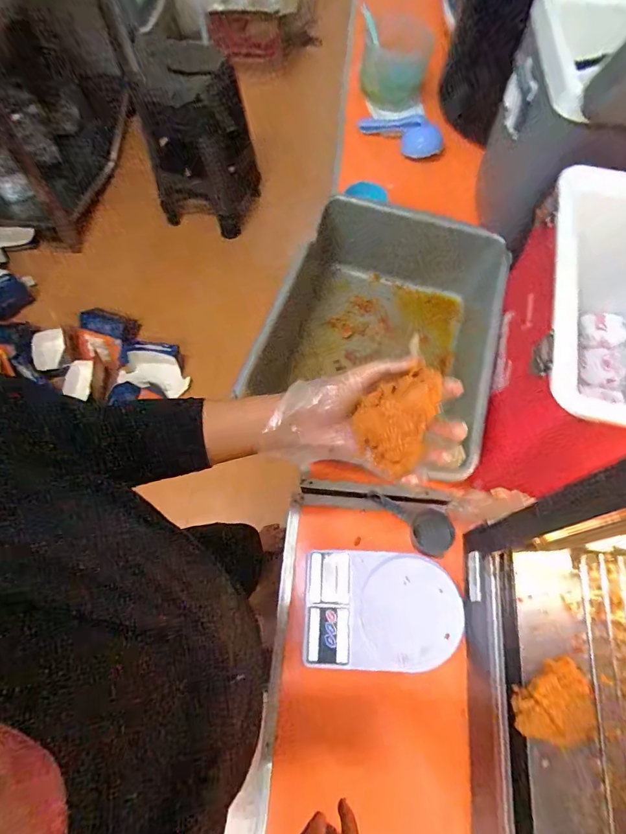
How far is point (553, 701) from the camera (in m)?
0.439
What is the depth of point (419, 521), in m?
0.663
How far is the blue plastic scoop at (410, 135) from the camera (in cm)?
108.1
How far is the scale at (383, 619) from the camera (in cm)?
62.3
